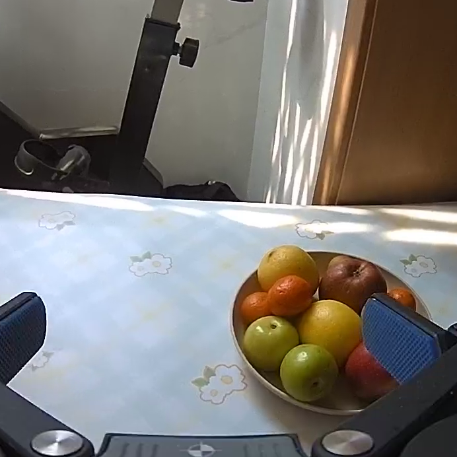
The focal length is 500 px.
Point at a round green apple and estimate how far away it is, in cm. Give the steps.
Location: (271, 337)
Opposite edges: (250, 362), (286, 319)
Span in pixels = √((286 - 250)² + (362 - 319)²) = 56 px
Physical span ≈ 4.7 cm
Distance from the camera = focal length · physical span / span in pixels = 500 · 4.7 / 56 = 42.0 cm
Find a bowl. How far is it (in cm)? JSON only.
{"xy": [341, 403], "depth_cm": 36.9}
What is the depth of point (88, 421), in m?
0.357
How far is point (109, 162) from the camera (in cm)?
97.6
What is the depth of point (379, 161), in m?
0.638
